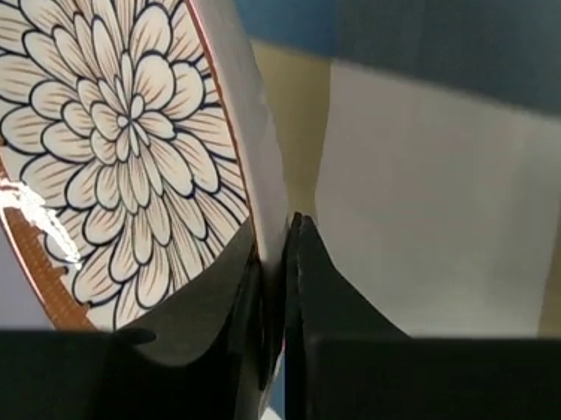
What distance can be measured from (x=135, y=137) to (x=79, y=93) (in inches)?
1.14

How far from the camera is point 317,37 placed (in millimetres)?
319

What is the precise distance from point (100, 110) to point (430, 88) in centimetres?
14.9

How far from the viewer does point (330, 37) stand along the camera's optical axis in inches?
12.23

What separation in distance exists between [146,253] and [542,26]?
17.3cm

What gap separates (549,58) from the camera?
0.220 m

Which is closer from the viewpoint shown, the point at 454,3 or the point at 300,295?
the point at 300,295

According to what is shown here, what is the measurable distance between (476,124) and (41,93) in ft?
0.581

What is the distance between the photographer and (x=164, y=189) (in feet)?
0.627

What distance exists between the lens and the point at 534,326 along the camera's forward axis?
25.2 centimetres

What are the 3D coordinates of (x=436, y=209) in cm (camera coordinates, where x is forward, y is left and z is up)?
(27.7, -7.5, 0.1)

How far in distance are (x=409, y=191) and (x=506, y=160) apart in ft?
0.181

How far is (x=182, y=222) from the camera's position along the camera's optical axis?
189mm

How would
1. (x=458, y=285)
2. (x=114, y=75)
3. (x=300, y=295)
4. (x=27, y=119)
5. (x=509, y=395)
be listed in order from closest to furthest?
(x=509, y=395) < (x=300, y=295) < (x=114, y=75) < (x=27, y=119) < (x=458, y=285)

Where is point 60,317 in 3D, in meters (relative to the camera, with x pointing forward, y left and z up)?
(0.225, 0.082, -0.040)

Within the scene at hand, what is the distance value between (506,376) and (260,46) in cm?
34.8

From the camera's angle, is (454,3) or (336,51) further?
(336,51)

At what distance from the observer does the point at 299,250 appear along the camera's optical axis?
11.4 centimetres

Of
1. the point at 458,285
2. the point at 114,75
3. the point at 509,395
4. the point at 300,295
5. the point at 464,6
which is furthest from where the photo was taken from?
the point at 458,285

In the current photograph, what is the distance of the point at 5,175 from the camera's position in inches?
8.77

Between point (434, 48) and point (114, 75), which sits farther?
point (434, 48)

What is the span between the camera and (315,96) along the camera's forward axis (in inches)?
12.97

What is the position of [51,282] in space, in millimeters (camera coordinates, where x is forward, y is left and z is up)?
(226, 86, -27)
